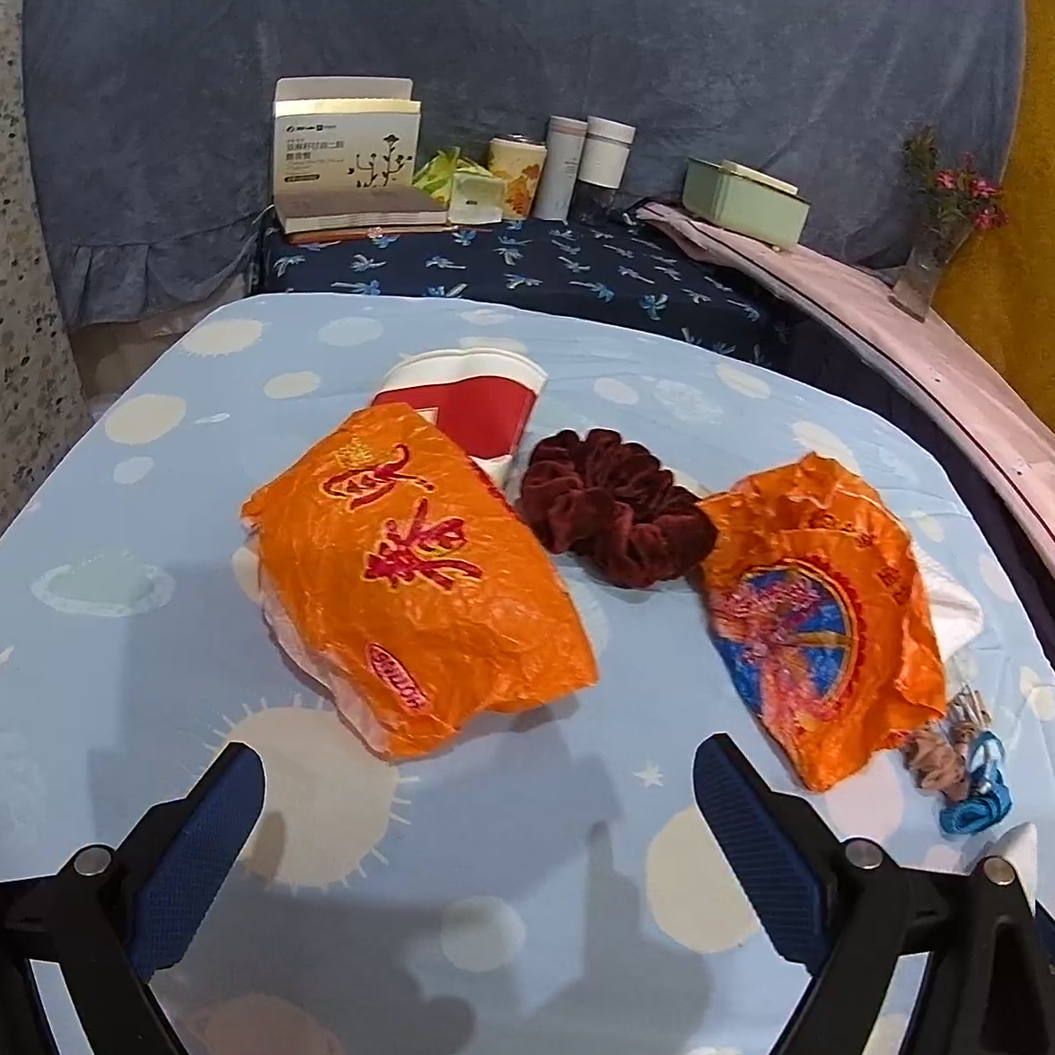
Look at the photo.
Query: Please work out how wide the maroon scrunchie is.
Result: 0.084 m
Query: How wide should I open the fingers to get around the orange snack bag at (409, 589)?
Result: 0.085 m
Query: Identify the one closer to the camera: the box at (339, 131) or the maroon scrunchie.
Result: The maroon scrunchie
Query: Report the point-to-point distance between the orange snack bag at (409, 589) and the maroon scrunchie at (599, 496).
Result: 0.091 m
